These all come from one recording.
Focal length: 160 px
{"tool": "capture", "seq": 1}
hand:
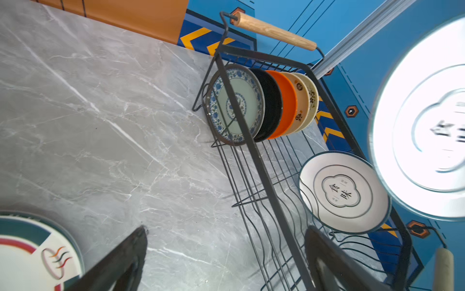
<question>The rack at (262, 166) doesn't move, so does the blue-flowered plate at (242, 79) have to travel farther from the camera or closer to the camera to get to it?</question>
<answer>Closer.</answer>
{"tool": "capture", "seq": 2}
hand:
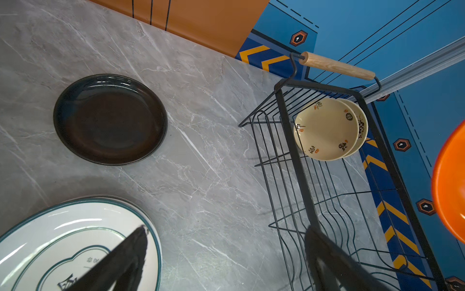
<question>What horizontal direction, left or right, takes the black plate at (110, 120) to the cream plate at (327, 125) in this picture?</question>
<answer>Right.</answer>
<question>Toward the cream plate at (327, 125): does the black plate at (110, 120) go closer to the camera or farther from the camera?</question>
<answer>Farther.</answer>
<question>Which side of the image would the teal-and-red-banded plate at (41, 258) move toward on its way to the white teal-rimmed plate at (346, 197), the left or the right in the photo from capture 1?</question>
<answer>Right.</answer>
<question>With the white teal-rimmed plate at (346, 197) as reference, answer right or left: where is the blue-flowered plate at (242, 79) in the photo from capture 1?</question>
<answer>Left.</answer>
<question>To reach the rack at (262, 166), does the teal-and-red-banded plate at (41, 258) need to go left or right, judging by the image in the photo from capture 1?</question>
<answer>Right.</answer>
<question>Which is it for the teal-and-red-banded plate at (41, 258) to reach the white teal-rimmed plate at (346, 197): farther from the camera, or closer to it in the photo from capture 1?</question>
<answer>Farther.</answer>
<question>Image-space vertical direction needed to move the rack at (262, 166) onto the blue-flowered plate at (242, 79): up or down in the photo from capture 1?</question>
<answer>Up.</answer>
